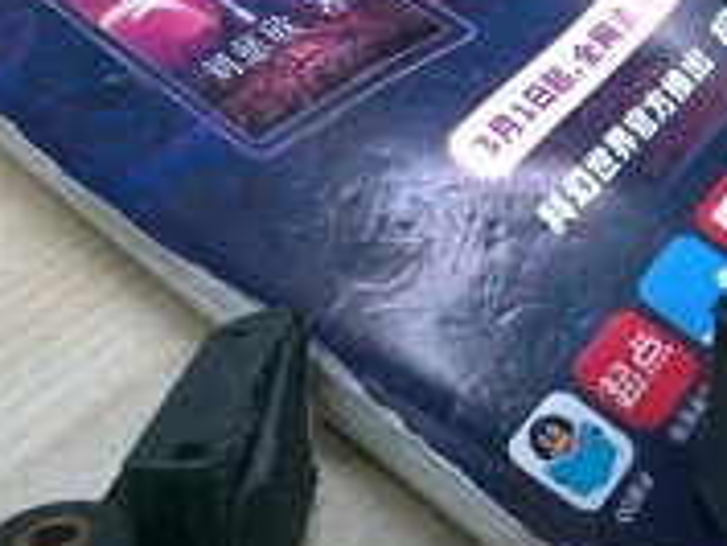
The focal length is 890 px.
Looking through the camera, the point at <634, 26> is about 5.1 in away.
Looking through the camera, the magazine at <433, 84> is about 4.8 in away.
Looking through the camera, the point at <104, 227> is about 5.0 in away.
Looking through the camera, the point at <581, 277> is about 4.1 in away.
